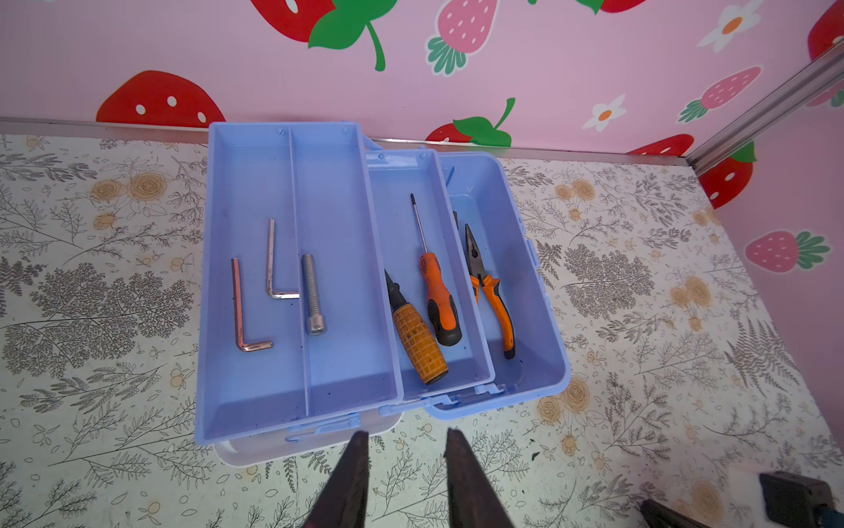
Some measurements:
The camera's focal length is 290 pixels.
Query: Compared with the white lid seen at 255,452, which side edge of the frame is the pliers seen at 496,297 closer to, left or right?
Result: right
Query: After giving the photo a quarter turn to the left, is the gripper above or below the white lid seen at 255,452?
Result: above
Query: Rebuilding this photo as paper cutout layers, should the bolt seen at 312,293 be placed behind the pliers seen at 496,297?
Result: no
Query: From the viewpoint of someone standing in front of the camera but facing toward the lens, on which side, left or right, does the bolt seen at 312,293 sit relative to the pliers seen at 496,297?
Result: right
Query: In a depth image where larger numbers mean farther from the camera, which would have the smaller value, the pliers seen at 496,297 or the bolt seen at 312,293?
Result: the bolt
